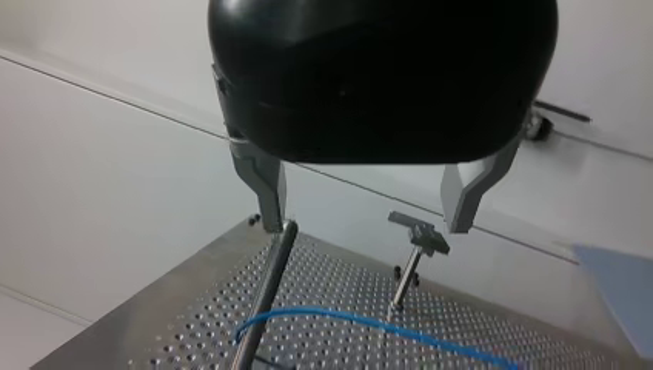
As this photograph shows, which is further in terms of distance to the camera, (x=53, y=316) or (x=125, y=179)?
(x=53, y=316)

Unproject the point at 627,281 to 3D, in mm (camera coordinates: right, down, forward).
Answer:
(646, 178, 1026)

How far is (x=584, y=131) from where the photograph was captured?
4.279ft

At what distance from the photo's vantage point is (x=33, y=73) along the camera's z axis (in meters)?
1.26

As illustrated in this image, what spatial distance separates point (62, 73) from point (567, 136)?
4.558ft

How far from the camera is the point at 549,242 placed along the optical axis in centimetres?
120.6

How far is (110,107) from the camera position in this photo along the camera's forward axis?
1.25 meters

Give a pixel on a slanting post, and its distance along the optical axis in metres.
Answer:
[265, 296], 0.270 metres

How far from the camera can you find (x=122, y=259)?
4.354 feet

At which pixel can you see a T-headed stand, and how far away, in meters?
[418,232], 0.544 meters

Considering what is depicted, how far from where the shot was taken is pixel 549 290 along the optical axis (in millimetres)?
1163

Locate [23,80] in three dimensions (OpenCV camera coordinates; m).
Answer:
(-0.834, -0.321, 1.268)

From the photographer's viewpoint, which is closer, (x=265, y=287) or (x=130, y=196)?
(x=265, y=287)

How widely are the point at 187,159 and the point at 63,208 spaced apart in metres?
0.40

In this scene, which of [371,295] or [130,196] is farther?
[130,196]

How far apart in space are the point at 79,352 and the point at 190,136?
3.140 feet

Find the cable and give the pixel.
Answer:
(339, 315)

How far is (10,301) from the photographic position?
136.6 cm

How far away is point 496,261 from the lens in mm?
1168

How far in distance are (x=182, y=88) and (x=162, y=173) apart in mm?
350
